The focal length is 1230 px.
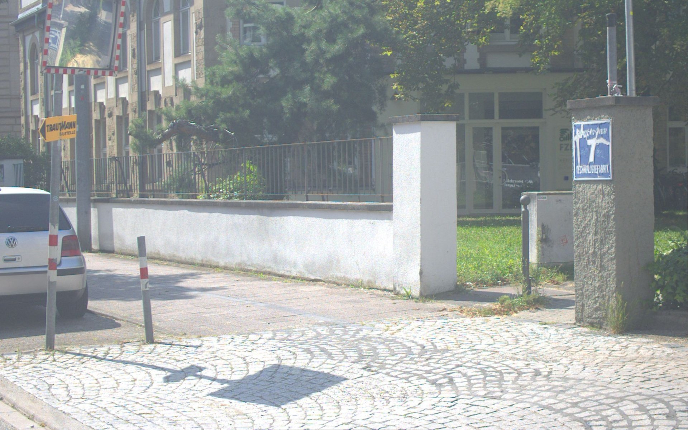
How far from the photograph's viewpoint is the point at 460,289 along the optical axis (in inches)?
512

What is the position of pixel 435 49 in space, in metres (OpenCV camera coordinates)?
(2.27, -3.84, 29.54)

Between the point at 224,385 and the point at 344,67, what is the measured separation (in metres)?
18.2

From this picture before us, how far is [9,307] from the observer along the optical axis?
12.1 metres

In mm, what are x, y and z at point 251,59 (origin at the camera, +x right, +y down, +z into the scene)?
(-2039, -3397, 27819)

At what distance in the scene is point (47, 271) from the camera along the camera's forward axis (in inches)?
479

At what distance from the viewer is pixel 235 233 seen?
17.6 metres

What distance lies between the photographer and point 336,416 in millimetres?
7742

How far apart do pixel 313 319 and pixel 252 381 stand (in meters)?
2.92

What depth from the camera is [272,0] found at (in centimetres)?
3419

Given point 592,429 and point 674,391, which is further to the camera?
point 674,391

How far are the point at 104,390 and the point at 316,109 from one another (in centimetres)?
1835

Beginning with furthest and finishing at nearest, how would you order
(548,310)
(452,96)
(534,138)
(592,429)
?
(534,138)
(452,96)
(548,310)
(592,429)

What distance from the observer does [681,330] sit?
10064 mm

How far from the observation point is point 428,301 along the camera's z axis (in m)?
12.8

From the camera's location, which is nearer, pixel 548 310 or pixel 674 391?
pixel 674 391

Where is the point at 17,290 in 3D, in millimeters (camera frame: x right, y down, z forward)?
(-3168, 778, 12007)

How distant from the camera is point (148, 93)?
38910 mm

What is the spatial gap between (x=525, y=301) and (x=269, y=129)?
53.5 ft

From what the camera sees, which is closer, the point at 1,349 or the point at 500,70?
the point at 1,349

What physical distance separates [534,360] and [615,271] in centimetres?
148

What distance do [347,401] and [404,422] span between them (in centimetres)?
72

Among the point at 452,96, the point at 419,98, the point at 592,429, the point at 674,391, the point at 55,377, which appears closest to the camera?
the point at 592,429
